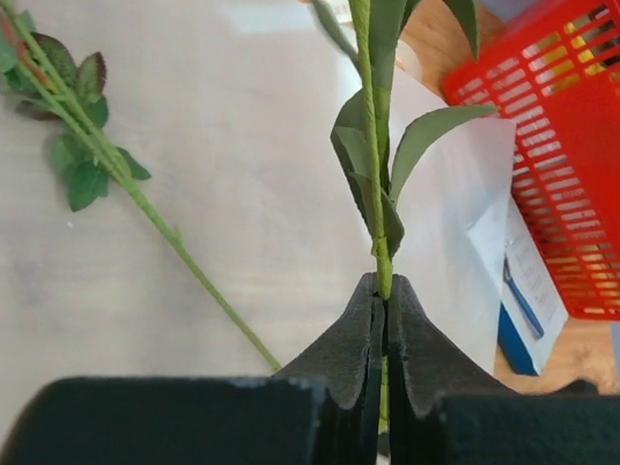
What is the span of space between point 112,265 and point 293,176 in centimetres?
15.7

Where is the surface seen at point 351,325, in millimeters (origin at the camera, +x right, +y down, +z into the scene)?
(9, 19, 101)

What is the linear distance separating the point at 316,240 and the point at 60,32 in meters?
0.225

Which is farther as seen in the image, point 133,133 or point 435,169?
point 435,169

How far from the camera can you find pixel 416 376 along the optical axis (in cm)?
7.5

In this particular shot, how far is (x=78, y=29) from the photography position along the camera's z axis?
0.345 m

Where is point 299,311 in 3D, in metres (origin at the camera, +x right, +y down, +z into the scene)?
(-0.007, 0.062, 0.399)

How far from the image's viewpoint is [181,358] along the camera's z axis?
13.39 inches

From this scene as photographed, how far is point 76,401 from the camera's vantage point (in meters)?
0.035

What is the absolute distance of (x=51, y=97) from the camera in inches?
11.95

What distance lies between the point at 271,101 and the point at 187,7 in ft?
0.301

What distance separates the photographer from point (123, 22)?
0.363 meters

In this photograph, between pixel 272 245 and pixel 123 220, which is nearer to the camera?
pixel 123 220

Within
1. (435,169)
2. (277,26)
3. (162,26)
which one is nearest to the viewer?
(162,26)

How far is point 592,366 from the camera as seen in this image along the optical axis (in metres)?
0.675

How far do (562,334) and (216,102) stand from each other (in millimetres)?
537

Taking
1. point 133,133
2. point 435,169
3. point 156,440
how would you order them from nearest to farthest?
point 156,440
point 133,133
point 435,169

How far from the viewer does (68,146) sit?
0.319 m

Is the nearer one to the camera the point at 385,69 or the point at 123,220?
the point at 385,69

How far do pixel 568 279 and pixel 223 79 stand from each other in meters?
0.487

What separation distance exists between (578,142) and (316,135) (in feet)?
0.917

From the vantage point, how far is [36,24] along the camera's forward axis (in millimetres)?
331

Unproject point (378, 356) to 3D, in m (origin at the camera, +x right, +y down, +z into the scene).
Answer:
(0.013, 0.022, 0.089)
